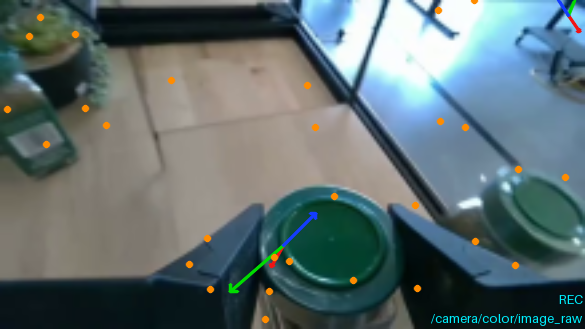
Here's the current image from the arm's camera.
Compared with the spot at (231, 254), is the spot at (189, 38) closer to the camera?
no

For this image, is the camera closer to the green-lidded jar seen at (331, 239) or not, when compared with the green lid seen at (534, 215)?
yes

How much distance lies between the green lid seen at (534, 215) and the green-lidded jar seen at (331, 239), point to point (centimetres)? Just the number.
9.7

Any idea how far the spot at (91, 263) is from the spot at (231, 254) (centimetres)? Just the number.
21.9

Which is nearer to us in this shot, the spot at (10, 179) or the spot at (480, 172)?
spot at (10, 179)

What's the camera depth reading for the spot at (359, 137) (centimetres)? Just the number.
29.4

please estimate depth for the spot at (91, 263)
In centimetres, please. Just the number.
22.4

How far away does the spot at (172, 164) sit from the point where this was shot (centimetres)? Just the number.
23.9

